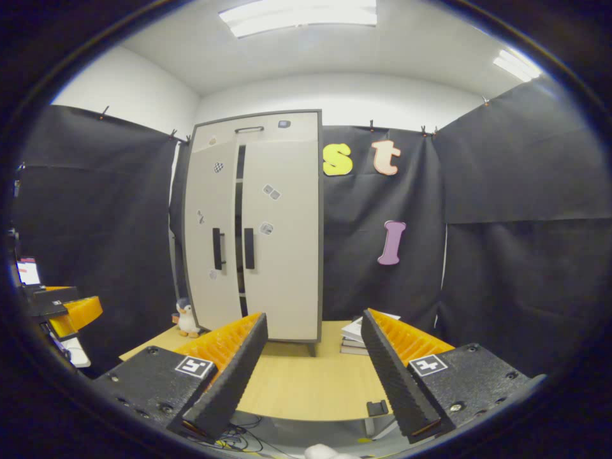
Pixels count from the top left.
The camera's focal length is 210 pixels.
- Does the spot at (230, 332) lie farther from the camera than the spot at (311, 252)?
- No
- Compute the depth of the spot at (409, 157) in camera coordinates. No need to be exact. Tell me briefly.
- Roughly 1147 millimetres.
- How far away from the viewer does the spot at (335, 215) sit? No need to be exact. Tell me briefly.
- It's about 1199 millimetres away.
